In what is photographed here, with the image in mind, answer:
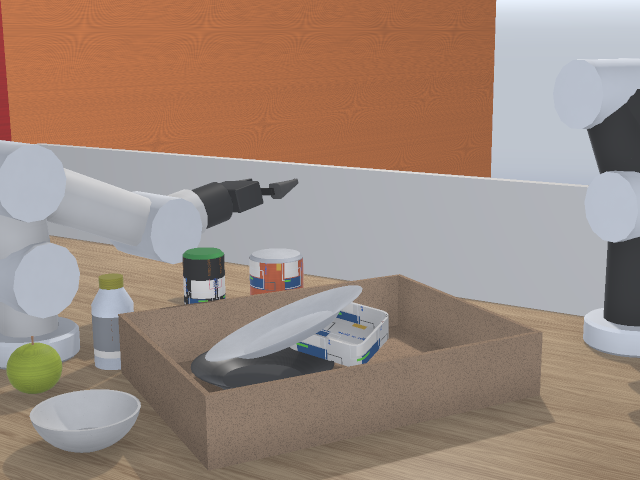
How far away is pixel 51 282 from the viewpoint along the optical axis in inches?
45.54

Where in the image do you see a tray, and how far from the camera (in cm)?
[349,336], 114.1 cm

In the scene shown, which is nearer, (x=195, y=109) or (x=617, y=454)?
(x=617, y=454)

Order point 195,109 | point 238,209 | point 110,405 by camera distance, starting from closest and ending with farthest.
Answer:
1. point 110,405
2. point 238,209
3. point 195,109

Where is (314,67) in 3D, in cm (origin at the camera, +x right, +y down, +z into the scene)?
(-3.0, -93.2, 502.5)

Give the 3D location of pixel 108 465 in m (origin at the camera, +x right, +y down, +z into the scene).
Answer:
(-0.203, 0.216, 0.891)

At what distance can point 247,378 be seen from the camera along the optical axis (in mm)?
1097

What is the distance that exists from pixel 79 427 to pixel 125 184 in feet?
3.346

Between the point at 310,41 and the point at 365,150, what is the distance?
0.759 meters

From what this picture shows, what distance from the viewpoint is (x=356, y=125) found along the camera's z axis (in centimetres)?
532.1

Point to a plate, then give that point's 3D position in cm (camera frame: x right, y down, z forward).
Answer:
[284, 325], at (-4.2, 10.2, 110.7)

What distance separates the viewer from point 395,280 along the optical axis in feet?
4.243

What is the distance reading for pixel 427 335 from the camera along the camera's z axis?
48.95 inches

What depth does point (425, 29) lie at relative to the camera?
5622mm

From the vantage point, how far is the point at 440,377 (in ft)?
3.234

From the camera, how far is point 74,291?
118.4 cm

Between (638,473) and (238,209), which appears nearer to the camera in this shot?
(638,473)

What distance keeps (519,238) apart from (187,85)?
3.215m

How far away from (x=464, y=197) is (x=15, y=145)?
0.725m
